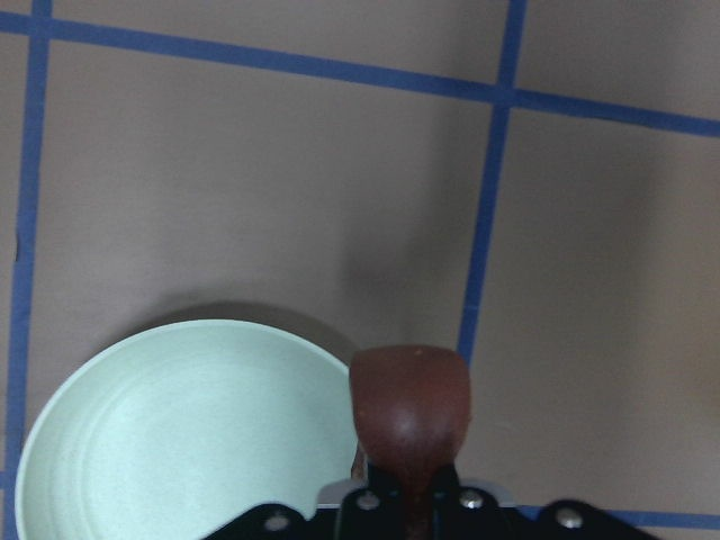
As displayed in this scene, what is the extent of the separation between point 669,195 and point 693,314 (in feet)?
0.24

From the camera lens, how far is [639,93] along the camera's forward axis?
291mm

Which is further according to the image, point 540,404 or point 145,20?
point 540,404

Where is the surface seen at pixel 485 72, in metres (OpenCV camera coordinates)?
(0.065, -0.107, 0.282)

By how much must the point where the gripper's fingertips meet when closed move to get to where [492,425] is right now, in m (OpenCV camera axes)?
(0.063, 0.034, 0.147)

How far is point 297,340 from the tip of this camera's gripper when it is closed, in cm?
11.5

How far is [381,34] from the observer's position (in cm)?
27.5

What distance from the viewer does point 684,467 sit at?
322mm

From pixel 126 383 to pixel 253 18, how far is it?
0.666ft

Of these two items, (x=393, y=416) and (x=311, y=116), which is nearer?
(x=393, y=416)

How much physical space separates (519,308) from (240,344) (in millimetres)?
158

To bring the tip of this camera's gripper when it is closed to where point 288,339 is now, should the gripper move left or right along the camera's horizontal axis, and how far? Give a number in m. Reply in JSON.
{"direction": "left", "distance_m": 0.050}

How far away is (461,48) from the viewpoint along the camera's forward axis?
0.917 feet

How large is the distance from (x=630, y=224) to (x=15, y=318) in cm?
34.4

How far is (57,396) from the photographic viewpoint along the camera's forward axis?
25.5cm

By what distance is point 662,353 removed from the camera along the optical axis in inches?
12.27

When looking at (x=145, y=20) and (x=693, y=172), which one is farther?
(x=693, y=172)

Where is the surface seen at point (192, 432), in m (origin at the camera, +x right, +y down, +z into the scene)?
(-0.095, 0.090, 0.288)

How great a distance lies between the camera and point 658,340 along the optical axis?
31.0cm

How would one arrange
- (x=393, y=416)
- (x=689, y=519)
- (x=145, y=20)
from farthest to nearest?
(x=689, y=519) > (x=145, y=20) > (x=393, y=416)

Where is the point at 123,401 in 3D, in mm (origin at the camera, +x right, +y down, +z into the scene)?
(-131, 71, 281)

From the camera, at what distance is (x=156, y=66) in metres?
0.27

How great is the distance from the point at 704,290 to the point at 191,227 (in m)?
0.30

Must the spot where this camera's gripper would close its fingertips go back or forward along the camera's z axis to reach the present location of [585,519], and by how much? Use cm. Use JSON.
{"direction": "back", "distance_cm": 5.2}

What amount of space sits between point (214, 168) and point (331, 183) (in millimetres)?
62

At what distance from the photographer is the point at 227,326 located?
0.859ft

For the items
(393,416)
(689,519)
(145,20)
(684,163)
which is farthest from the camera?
(689,519)
